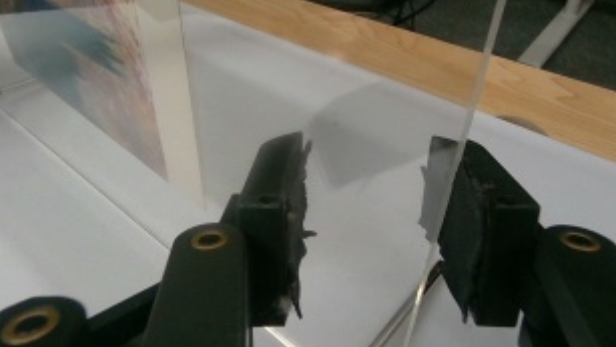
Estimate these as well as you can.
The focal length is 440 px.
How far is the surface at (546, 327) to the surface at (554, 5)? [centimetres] 178.9 centimetres
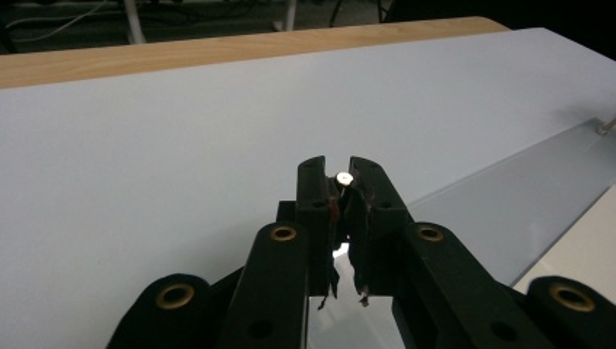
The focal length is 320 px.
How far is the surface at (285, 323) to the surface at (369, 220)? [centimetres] 3.6 centimetres
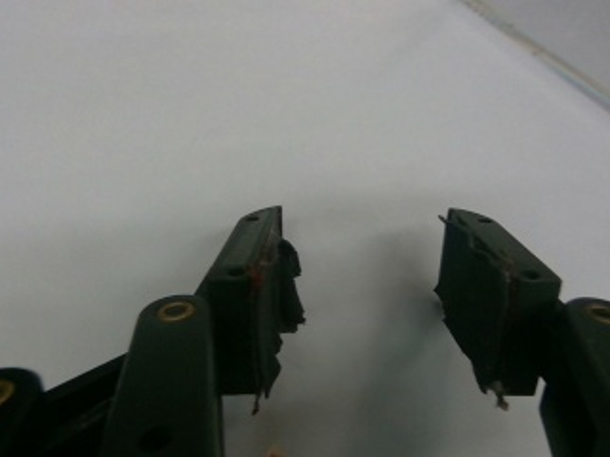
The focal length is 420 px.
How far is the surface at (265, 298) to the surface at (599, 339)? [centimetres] 5.7 centimetres
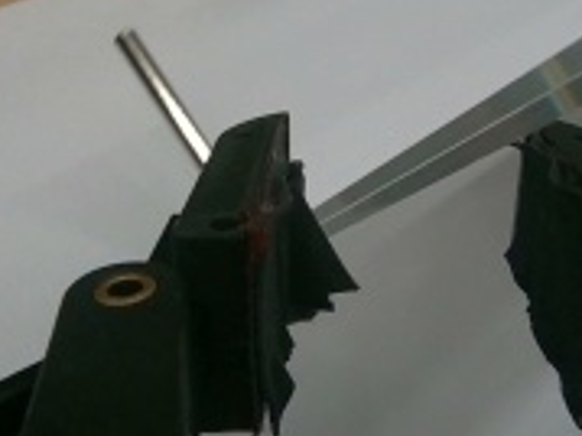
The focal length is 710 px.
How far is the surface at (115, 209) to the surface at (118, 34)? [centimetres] 9.9 centimetres
